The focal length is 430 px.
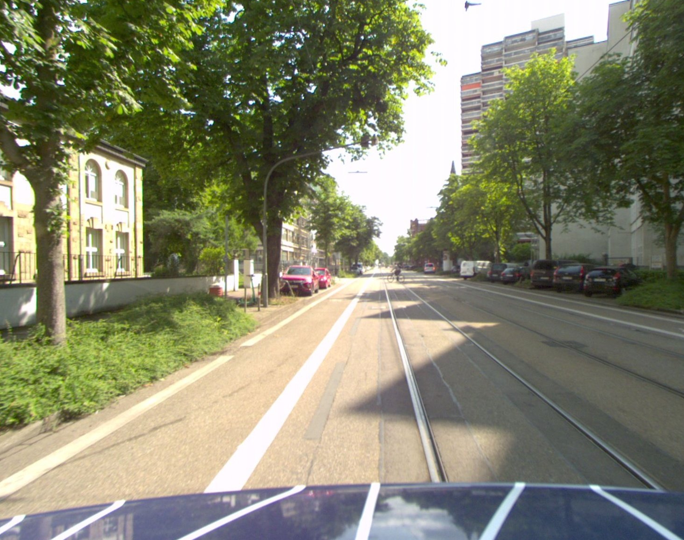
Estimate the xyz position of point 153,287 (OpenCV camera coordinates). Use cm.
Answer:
(-687, 63, 1650)

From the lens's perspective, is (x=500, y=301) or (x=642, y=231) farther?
(x=642, y=231)

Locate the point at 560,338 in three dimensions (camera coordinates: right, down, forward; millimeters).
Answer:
(4796, 1491, 8906)

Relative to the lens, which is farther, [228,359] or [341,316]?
[341,316]

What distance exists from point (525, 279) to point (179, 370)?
92.9 feet

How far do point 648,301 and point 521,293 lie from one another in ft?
28.6

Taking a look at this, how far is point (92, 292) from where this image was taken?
13.1 m

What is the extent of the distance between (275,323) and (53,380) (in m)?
8.27

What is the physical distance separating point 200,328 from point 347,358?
360 centimetres

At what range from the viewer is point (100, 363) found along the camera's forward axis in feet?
21.1

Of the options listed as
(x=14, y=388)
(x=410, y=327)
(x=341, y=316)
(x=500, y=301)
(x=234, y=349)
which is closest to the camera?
(x=14, y=388)

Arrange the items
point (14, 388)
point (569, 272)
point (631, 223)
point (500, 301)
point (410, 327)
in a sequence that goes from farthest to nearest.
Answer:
point (631, 223), point (569, 272), point (500, 301), point (410, 327), point (14, 388)

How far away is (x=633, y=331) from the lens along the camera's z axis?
384 inches

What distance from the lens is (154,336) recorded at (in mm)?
8110

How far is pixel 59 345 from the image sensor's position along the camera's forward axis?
21.0ft

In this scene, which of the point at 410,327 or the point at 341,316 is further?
the point at 341,316

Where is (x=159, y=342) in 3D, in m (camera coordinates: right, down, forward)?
(-3.18, 1.29, 7.89)

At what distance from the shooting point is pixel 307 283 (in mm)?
22656

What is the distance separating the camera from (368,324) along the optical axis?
39.3 ft

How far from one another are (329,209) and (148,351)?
3045cm

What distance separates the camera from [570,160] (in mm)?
20189

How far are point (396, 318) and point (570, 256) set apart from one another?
3409 centimetres

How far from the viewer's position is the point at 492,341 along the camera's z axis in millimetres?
8801
